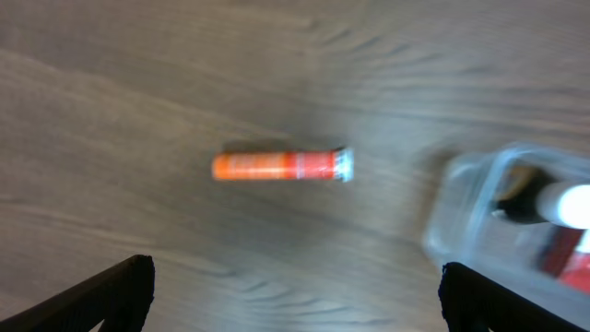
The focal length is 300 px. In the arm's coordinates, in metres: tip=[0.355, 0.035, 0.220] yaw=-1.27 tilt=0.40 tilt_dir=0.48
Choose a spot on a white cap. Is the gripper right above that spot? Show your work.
White cap: pixel (564, 197)
Where the gripper would land: (311, 185)
Offset right in the picture ≈ 0.169 m
Offset up in the picture ≈ 0.008 m, after correcting for the viewing angle (in raw pixels, the point is below the landing spot)
Picture right, in the arm's axes = (cos(yaw), sin(yaw)) = (cos(-1.27), sin(-1.27)) = (0.296, -0.955)
Picture up, in the arm's axes = (-sin(yaw), cos(yaw)) = (0.955, 0.296)
Move = offset right × picture right + offset up × picture up = 0.169 × (0.296, -0.955) + 0.008 × (0.955, 0.296) = (0.058, -0.159) m
New position = tip + move = (0.355, 0.035) + (0.058, -0.159) = (0.413, -0.124) m
Distance to move = √(0.058² + (-0.159)²) = 0.169 m
Lined up (within 0.02 m)? 0.169 ≥ 0.02, so no
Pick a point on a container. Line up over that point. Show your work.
Container: pixel (472, 238)
Where the gripper would land: (311, 185)
Offset right in the picture ≈ 0.169 m
Offset up in the picture ≈ -0.053 m
Picture right, in the arm's axes = (cos(yaw), sin(yaw)) = (cos(-1.27), sin(-1.27)) = (0.296, -0.955)
Picture up, in the arm's axes = (-sin(yaw), cos(yaw)) = (0.955, 0.296)
Move = offset right × picture right + offset up × picture up = 0.169 × (0.296, -0.955) + (-0.053) × (0.955, 0.296) = (-0.001, -0.177) m
New position = tip + move = (0.355, 0.035) + (-0.001, -0.177) = (0.354, -0.142) m
Distance to move = √((-0.001)² + (-0.177)²) = 0.177 m
Lined up to begin with (within 0.02 m)? 0.177 ≥ 0.02, so no
